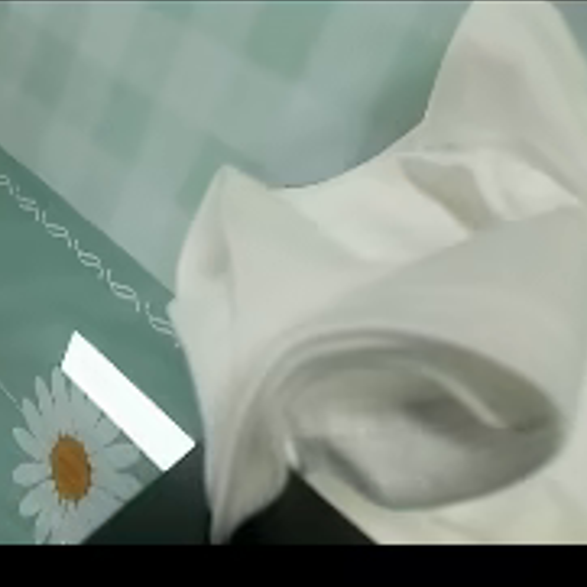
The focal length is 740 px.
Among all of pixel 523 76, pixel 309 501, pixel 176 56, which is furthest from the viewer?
pixel 176 56

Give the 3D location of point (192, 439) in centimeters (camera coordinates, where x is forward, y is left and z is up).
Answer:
(38.6, 5.3, -7.7)

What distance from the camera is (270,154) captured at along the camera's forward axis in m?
0.358

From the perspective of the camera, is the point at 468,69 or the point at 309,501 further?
the point at 468,69

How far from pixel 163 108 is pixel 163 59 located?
0.026 m

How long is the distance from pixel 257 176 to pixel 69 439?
20.5cm

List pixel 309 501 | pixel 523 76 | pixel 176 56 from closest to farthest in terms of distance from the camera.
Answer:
pixel 309 501 < pixel 523 76 < pixel 176 56

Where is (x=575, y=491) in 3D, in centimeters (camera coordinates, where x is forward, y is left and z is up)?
(27.6, -10.0, -7.1)

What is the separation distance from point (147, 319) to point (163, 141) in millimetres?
98

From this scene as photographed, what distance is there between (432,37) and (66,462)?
0.314 metres

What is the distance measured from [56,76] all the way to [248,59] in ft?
0.509

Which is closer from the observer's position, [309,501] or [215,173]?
[309,501]

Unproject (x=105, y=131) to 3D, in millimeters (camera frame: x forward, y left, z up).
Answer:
(430, 110, 95)

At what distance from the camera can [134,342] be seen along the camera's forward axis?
41.2 centimetres

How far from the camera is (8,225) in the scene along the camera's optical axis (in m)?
0.483

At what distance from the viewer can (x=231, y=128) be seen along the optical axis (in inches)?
14.70

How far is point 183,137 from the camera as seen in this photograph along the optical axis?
15.47 inches

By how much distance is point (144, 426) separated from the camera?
1.333ft

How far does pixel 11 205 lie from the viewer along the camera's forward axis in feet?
1.578

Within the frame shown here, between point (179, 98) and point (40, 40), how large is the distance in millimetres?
137

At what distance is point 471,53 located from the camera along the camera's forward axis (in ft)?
0.953

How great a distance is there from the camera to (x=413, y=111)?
31.4 cm
